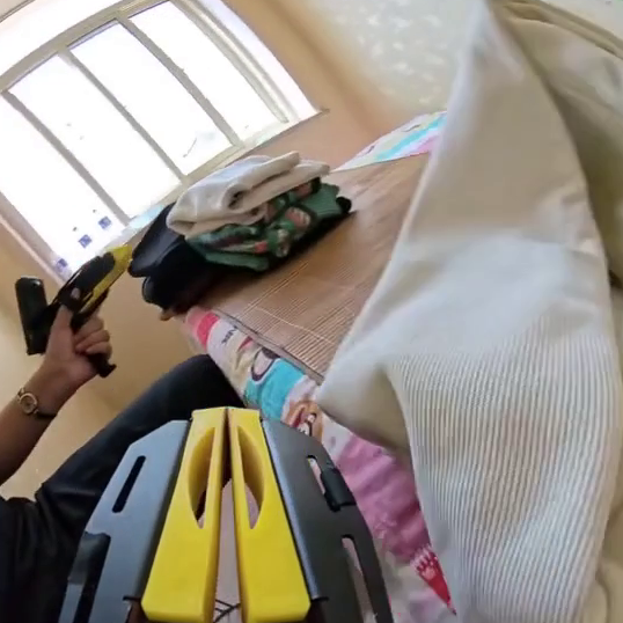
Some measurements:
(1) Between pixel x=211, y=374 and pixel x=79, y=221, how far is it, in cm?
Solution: Around 160.0 cm.
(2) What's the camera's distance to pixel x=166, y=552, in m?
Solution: Looks like 0.051 m.
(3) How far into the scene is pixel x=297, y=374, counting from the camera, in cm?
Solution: Estimated at 38.9 cm.
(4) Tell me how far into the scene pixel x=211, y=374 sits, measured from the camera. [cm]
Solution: It's about 58.1 cm away.
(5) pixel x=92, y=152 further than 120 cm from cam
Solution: Yep
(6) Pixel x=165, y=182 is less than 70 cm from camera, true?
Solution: Nope
